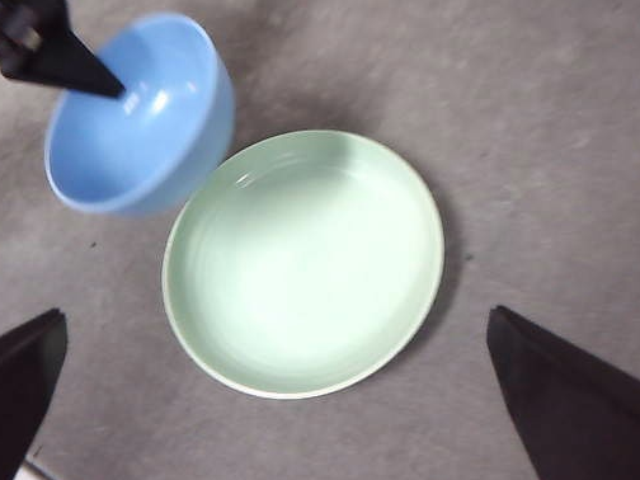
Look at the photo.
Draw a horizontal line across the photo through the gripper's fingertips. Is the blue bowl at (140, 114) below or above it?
above
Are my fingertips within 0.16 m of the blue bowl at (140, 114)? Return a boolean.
false
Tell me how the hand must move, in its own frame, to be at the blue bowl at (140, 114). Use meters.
left 0.100 / down 0.029 / forward 0.307
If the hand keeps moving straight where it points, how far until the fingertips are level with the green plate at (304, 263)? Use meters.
0.263
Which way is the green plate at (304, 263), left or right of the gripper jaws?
right
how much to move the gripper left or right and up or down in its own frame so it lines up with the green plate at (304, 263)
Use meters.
right 0.019 / down 0.129
